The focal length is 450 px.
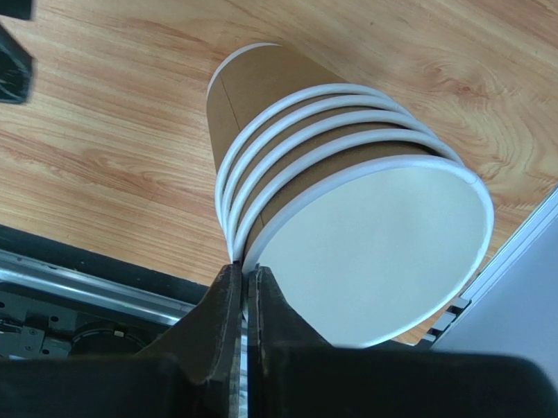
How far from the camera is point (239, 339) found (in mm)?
89

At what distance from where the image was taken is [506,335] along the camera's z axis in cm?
39.4

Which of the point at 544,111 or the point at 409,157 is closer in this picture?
the point at 409,157

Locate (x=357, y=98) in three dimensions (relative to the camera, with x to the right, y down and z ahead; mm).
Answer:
(26, -36, 150)

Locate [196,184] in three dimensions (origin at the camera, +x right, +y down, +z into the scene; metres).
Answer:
(-0.055, -0.017, 0.296)

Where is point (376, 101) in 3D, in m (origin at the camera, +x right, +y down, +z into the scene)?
(0.032, -0.036, 0.152)

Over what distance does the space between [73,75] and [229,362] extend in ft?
0.768

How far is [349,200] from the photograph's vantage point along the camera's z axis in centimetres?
17.0

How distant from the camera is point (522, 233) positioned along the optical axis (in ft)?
1.154

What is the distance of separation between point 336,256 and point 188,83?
14.5 centimetres

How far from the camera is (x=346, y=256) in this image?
0.589 ft

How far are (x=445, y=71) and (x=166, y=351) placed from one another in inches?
9.98

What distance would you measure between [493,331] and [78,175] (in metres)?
0.364

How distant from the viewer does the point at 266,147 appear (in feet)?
0.493

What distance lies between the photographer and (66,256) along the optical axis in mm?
322

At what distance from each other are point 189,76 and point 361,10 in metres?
0.102

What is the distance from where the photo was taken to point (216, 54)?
0.254m

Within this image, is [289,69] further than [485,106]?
No

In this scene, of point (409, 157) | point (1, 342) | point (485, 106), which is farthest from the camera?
point (1, 342)

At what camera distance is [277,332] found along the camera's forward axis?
0.285ft

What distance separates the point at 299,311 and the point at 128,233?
180 mm

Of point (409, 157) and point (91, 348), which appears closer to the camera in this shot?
point (409, 157)

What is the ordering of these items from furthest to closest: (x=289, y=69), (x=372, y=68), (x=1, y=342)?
(x=1, y=342)
(x=372, y=68)
(x=289, y=69)
